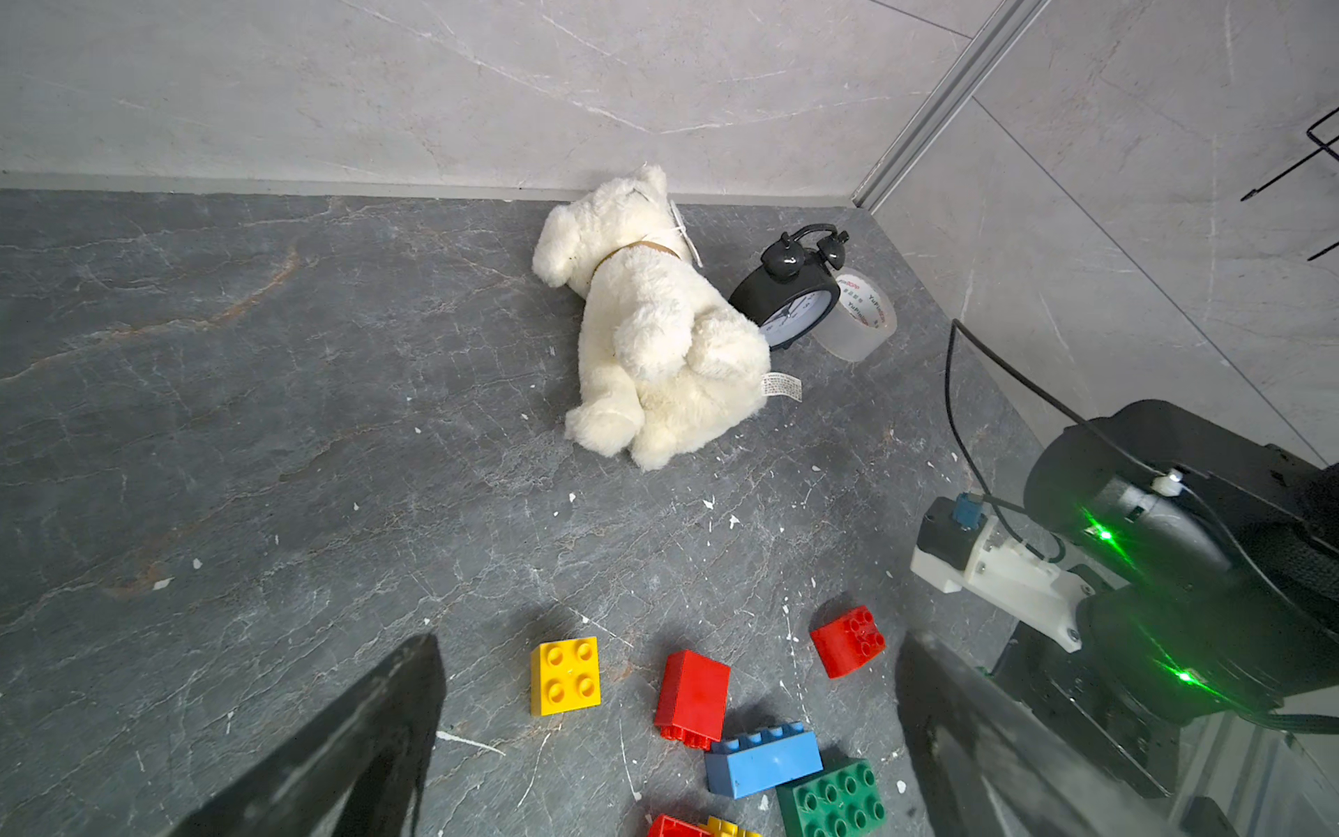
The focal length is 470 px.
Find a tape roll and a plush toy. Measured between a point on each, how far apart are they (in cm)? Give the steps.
Tape roll: at (858, 326), depth ≈ 51.4 cm
Plush toy: at (671, 353), depth ≈ 29.0 cm
Offset across the image ≈ 21.1 cm
Depth offset = 51.4 - 29.0 = 22.4 cm
Distance = √(offset across the image² + depth offset²) = √(21.1² + 22.4²) = 30.8 cm
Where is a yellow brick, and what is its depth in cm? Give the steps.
Pixel: (565, 664)
Edges: (532, 678), (598, 674)
Apparent size = √((598 - 532)² + (678 - 674)²) = 66 px
Real size ≈ 3.5 cm
Depth = focal length × real size / apparent size = 470 × 3.5 / 66 = 24.9 cm
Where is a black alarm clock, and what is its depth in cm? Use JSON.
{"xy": [788, 294], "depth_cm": 41.6}
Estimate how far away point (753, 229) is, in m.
0.61
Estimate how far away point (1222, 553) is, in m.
0.20
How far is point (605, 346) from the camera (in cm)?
35.8
